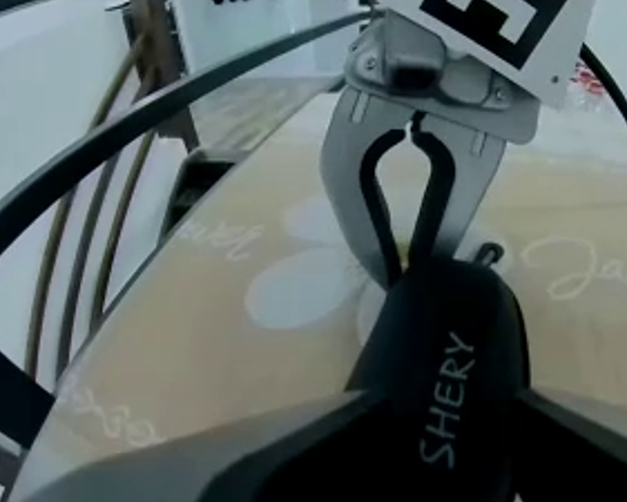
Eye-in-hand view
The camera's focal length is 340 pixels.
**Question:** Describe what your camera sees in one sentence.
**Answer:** A gripper with grey and black jaws is closed in on a black object marked 'SHERY', above a beige surface printed with white flowers and cursive writing.

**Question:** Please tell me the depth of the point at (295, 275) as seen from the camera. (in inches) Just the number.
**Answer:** 9.2

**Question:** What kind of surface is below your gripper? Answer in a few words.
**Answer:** A beige surface with white floral print

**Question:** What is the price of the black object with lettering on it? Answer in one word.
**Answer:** Unknown

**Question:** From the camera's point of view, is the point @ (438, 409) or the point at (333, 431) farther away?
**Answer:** point @ (438, 409)

